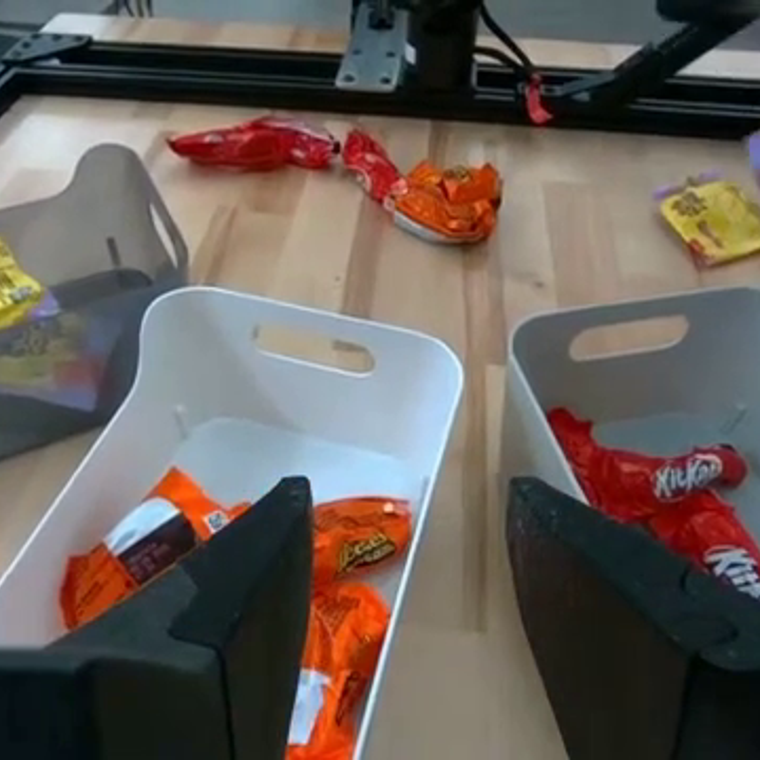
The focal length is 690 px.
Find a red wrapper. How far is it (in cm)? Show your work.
Position in the image: (267, 144)
Opposite edges: (169, 143), (336, 143)
Apparent span = 336 − 169 = 167 px
Actual span ≈ 12.3 cm
Depth = focal length × actual span / apparent span = 690 × 12.3 / 167 = 50.8 cm
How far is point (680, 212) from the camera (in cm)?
46.4
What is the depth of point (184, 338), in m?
0.307
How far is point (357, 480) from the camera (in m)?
0.324
